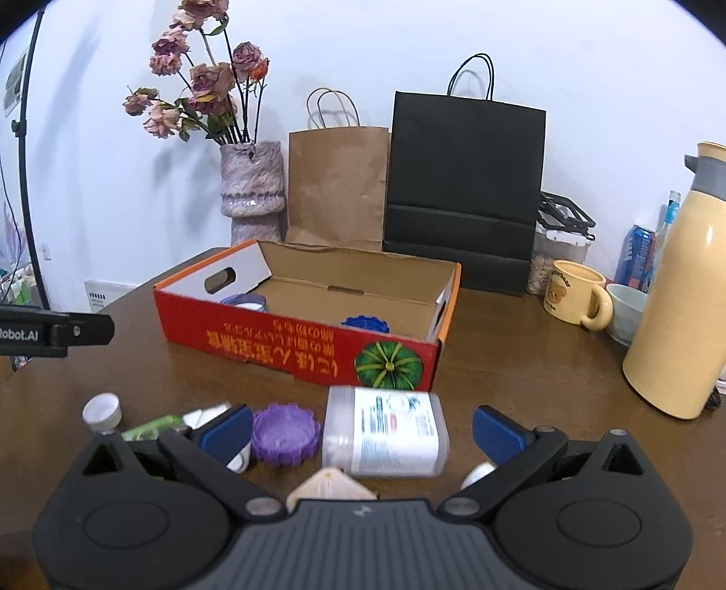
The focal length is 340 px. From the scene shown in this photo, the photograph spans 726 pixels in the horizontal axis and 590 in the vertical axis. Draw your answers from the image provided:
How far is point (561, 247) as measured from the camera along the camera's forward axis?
1.616 ft

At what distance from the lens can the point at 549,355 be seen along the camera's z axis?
379 millimetres

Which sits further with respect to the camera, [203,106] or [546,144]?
[546,144]

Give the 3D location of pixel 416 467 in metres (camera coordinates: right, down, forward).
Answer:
(0.034, 0.093, 0.209)

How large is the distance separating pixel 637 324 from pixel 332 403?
0.439m

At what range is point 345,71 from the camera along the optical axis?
0.529 metres

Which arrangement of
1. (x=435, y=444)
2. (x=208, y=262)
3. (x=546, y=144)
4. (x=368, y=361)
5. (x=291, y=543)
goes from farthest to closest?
(x=546, y=144)
(x=208, y=262)
(x=368, y=361)
(x=435, y=444)
(x=291, y=543)

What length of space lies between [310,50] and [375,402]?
0.695 metres

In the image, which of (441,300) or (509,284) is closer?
(441,300)

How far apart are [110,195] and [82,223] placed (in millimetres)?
244

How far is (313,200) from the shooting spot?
24.19 inches

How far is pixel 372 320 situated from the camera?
0.391 metres

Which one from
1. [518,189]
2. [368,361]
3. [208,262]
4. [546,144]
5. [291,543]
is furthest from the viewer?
[546,144]

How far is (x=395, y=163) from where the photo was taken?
505mm

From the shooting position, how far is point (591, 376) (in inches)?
13.28

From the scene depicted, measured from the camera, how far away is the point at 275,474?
223mm

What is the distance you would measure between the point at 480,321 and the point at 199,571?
1.505 ft

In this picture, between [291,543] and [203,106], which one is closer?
[291,543]

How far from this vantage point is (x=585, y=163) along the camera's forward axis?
1.641ft

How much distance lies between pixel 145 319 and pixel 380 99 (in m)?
0.569

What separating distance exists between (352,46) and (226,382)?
651 millimetres

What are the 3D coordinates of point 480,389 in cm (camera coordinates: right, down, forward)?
(11.6, 6.2, 32.1)

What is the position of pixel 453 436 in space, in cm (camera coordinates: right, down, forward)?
(7.4, 9.1, 26.5)
